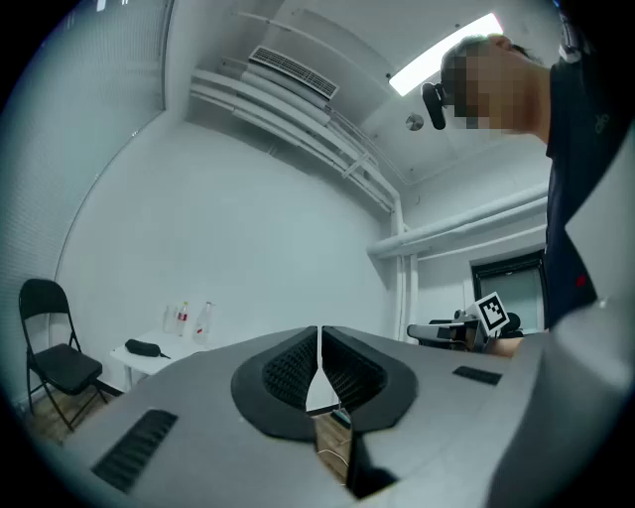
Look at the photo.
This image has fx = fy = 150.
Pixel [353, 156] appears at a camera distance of 1539 millimeters.
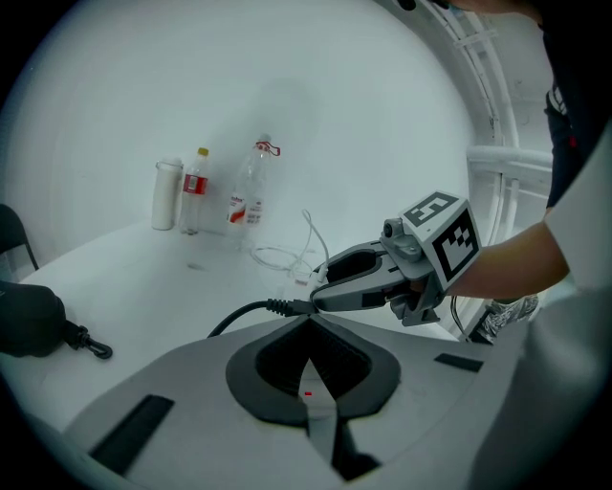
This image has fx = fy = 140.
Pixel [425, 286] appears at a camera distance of 113 millimeters.
